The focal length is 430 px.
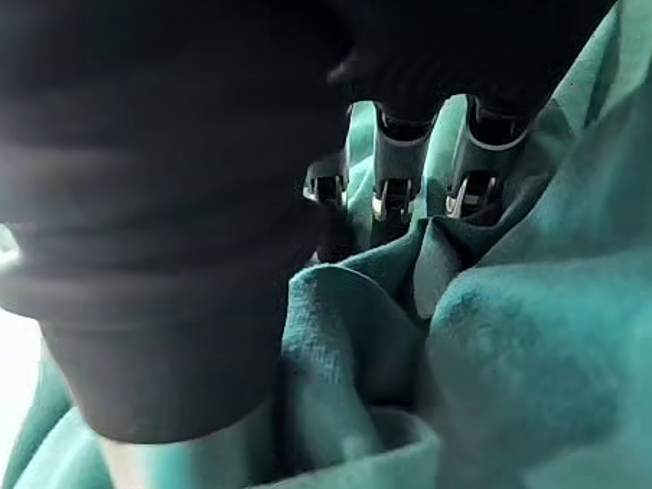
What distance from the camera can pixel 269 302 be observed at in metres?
0.07

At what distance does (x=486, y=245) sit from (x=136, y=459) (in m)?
0.09

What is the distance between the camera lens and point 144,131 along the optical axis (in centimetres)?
4.9

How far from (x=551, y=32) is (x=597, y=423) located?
66 millimetres

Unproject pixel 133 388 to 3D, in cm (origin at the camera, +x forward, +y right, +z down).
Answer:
(6.6, -2.8, 2.1)

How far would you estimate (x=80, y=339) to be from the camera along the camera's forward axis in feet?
0.21

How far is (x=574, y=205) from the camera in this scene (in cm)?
9.2

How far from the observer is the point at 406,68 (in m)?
0.07

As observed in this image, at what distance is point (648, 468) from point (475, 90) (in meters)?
0.07

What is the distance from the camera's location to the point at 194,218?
57 millimetres

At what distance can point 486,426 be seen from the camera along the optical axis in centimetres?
7.5

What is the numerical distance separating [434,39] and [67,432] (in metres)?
0.10

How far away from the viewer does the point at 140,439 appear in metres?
0.07

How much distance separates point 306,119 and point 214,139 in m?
0.01

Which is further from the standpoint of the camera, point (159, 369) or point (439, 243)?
point (439, 243)

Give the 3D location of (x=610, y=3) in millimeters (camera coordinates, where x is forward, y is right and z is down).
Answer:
(70, 47, -39)

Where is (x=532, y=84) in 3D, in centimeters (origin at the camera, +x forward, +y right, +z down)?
(8.4, 4.0, -3.1)

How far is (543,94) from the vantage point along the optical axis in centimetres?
8.8

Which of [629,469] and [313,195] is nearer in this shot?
[629,469]

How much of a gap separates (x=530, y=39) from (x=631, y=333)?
2.11 inches

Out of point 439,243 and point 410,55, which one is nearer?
point 410,55
